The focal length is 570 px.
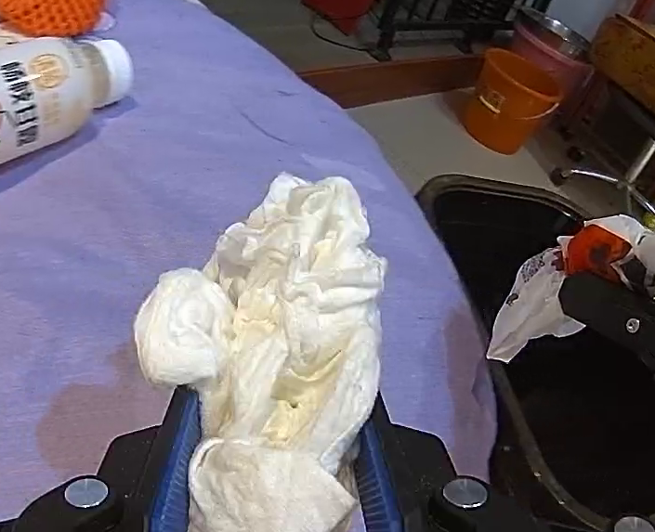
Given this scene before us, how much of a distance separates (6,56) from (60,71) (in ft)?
0.099

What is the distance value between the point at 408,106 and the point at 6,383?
174.1 cm

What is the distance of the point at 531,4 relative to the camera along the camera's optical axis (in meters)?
2.080

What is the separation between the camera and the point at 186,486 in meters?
0.093

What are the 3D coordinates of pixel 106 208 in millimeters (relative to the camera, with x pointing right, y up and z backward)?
(-102, 26, -249)

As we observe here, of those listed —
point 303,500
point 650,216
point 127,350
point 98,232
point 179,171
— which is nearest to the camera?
point 303,500

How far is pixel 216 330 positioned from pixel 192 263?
0.134m

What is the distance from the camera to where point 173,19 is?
0.383 m

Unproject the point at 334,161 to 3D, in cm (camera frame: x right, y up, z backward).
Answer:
(0.4, 5.7, -31.0)

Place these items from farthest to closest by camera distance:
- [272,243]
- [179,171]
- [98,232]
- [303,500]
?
[179,171] > [98,232] > [272,243] > [303,500]

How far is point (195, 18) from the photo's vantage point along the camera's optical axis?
394 millimetres

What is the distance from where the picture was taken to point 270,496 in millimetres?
93

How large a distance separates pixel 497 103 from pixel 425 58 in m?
0.284

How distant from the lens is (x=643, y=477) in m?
0.376

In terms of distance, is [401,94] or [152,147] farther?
[401,94]

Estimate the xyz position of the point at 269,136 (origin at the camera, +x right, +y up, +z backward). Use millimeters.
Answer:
(-32, 73, -317)

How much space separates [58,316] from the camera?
0.200 m

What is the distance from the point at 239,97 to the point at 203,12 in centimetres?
12.3

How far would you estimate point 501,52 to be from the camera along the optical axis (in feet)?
5.709

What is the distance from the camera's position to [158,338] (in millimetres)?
107

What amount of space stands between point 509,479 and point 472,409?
0.185 ft

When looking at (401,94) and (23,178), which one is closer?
(23,178)

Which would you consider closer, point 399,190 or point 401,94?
point 399,190
